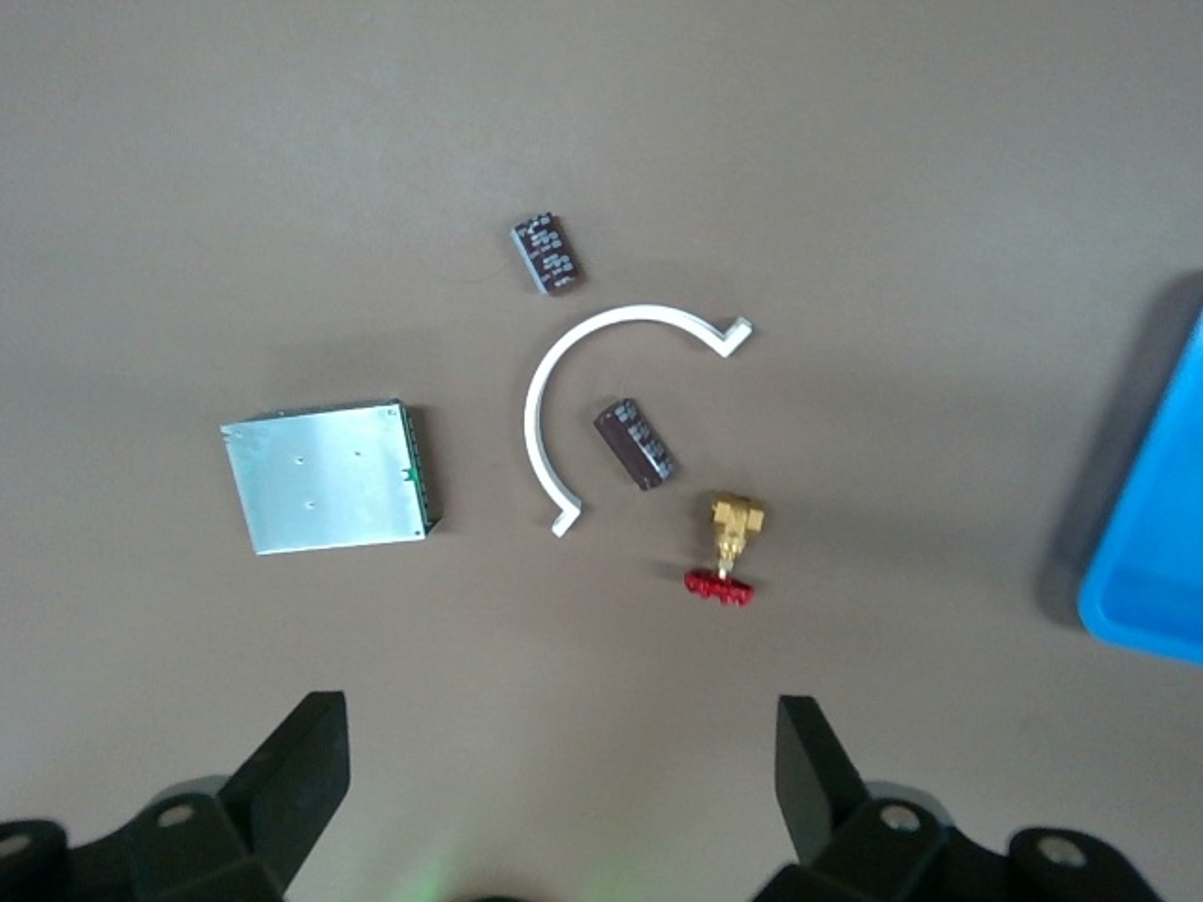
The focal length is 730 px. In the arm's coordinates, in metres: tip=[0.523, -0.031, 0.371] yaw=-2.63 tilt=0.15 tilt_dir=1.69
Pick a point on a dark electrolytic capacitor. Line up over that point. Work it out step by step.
Dark electrolytic capacitor: at (628, 433)
Going straight down, the gripper lands at: (621, 434)
Gap right in the image ≈ 0.005 m
Gap up in the image ≈ 0.001 m
Image right, in the arm's axes = (cos(yaw), sin(yaw)) = (cos(-2.63), sin(-2.63)) = (-0.872, -0.490)
Image up, in the arm's axes = (-sin(yaw), cos(yaw)) = (0.490, -0.872)
Move = gap right × image right + gap up × image up = 0.005 × (-0.872, -0.490) + 0.001 × (0.490, -0.872) = (-0.004, -0.003) m
Goal = tip + move = (0.523, -0.031) + (-0.004, -0.003) = (0.519, -0.034) m
Distance to move = √((-0.004)² + (-0.003)²) = 0.005 m
Lined up before the move (within 0.02 m)? 0.005 < 0.02, so yes
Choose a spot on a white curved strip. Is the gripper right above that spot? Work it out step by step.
White curved strip: at (720, 342)
Going straight down, the gripper lands at: (621, 434)
Gap right in the image ≈ 0.067 m
Gap up in the image ≈ 0.061 m
Image right, in the arm's axes = (cos(yaw), sin(yaw)) = (cos(-2.63), sin(-2.63)) = (-0.872, -0.490)
Image up, in the arm's axes = (-sin(yaw), cos(yaw)) = (0.490, -0.872)
Move = gap right × image right + gap up × image up = 0.067 × (-0.872, -0.490) + 0.061 × (0.490, -0.872) = (-0.029, -0.086) m
Goal = tip + move = (0.523, -0.031) + (-0.029, -0.086) = (0.494, -0.117) m
Distance to move = √((-0.029)² + (-0.086)²) = 0.091 m
Lined up (within 0.02 m)? 0.091 ≥ 0.02, so no
